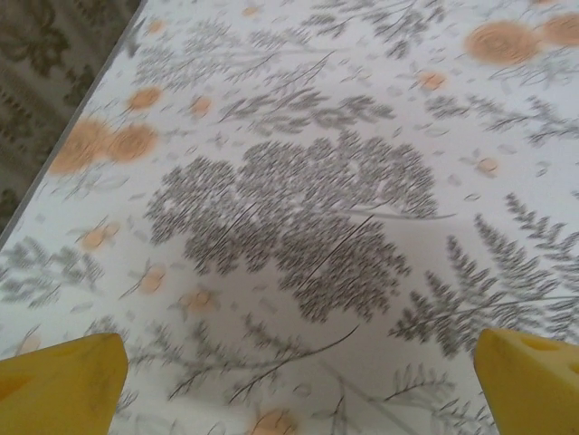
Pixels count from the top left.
1. Estimate how far from the lens the spot at pixel (406, 200) is. (in inches) Digits only.
7.0
2. how far is it the spot at pixel (118, 323) to the spot at pixel (460, 301)
(in inches) Digits only.
6.3
3. What's the depth to the spot at pixel (425, 130), in inches? Digits only.
7.7
